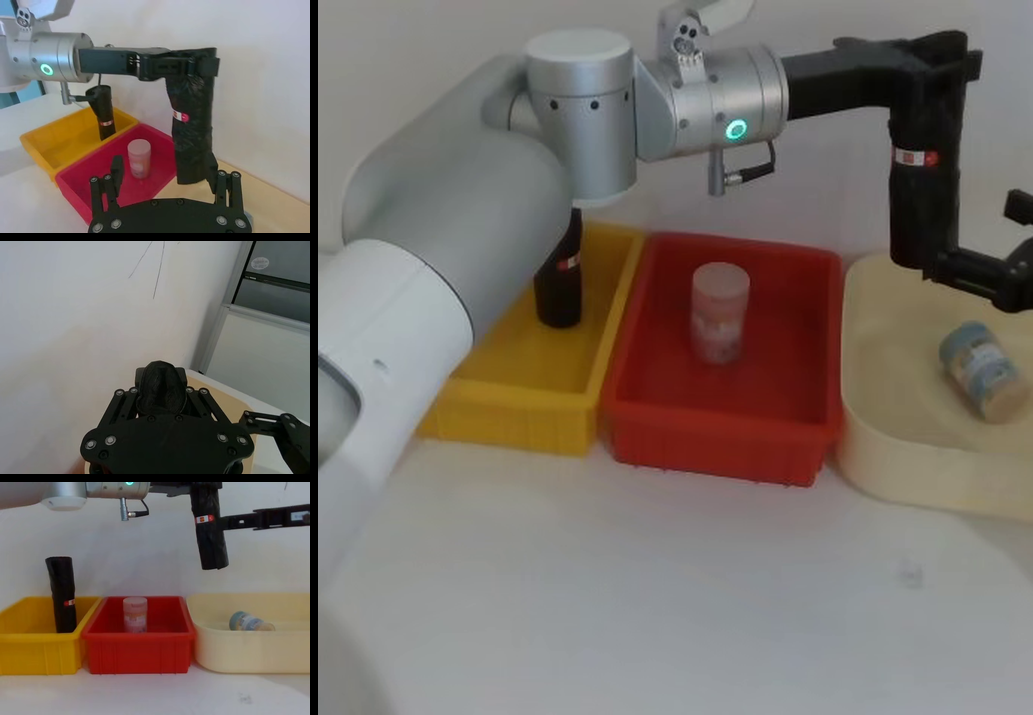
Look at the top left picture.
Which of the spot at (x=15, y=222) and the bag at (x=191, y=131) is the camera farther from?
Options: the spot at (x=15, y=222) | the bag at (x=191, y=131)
the spot at (x=15, y=222)
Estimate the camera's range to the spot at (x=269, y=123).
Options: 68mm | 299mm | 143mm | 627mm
299mm
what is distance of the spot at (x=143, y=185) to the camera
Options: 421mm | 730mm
421mm
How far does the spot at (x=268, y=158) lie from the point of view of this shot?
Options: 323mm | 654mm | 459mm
323mm
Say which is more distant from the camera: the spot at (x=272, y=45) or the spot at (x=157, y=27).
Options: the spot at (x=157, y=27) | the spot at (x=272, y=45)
the spot at (x=157, y=27)
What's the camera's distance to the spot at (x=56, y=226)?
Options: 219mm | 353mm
353mm
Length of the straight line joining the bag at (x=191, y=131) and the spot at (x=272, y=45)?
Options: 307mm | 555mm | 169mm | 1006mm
169mm
